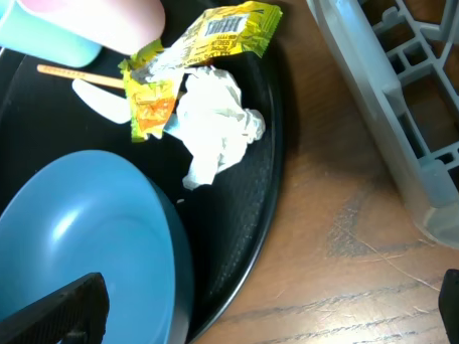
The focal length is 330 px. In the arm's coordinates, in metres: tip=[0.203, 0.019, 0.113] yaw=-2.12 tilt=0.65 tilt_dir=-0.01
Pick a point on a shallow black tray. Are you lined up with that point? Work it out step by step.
Shallow black tray: pixel (33, 124)
Going straight down, the gripper lands at: (344, 255)
Offset right in the image ~ -0.309 m
Offset up in the image ~ 0.114 m
Image right, in the arm's axes = (cos(yaw), sin(yaw)) = (cos(-2.12), sin(-2.12)) = (-0.522, -0.853)
Image up, in the arm's axes = (-sin(yaw), cos(yaw)) = (0.853, -0.522)
Move = offset right * image right + offset up * image up = -0.309 * (-0.522, -0.853) + 0.114 * (0.853, -0.522) = (0.259, 0.204) m
Goal = tip + move = (0.203, 0.019) + (0.259, 0.204) = (0.462, 0.223) m
Length of the move = sqrt(0.259**2 + 0.204**2) = 0.330 m
Lined up (within 0.02 m)? 0.330 >= 0.02, so no
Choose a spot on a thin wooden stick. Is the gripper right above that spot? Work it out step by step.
Thin wooden stick: pixel (60, 71)
Going straight down, the gripper lands at: (344, 255)
Offset right in the image ~ -0.268 m
Offset up in the image ~ 0.162 m
Image right, in the arm's axes = (cos(yaw), sin(yaw)) = (cos(-2.12), sin(-2.12)) = (-0.522, -0.853)
Image up, in the arm's axes = (-sin(yaw), cos(yaw)) = (0.853, -0.522)
Move = offset right * image right + offset up * image up = -0.268 * (-0.522, -0.853) + 0.162 * (0.853, -0.522) = (0.278, 0.144) m
Goal = tip + move = (0.203, 0.019) + (0.278, 0.144) = (0.481, 0.163) m
Length of the move = sqrt(0.278**2 + 0.144**2) = 0.313 m
Lined up (within 0.02 m)? 0.313 >= 0.02, so no
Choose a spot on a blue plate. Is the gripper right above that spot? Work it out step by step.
Blue plate: pixel (90, 220)
Going straight down, the gripper lands at: (344, 255)
Offset right in the image ~ -0.214 m
Offset up in the image ~ 0.019 m
Image right, in the arm's axes = (cos(yaw), sin(yaw)) = (cos(-2.12), sin(-2.12)) = (-0.522, -0.853)
Image up, in the arm's axes = (-sin(yaw), cos(yaw)) = (0.853, -0.522)
Move = offset right * image right + offset up * image up = -0.214 * (-0.522, -0.853) + 0.019 * (0.853, -0.522) = (0.128, 0.173) m
Goal = tip + move = (0.203, 0.019) + (0.128, 0.173) = (0.331, 0.192) m
Length of the move = sqrt(0.128**2 + 0.173**2) = 0.215 m
Lined up (within 0.02 m)? 0.215 >= 0.02, so no
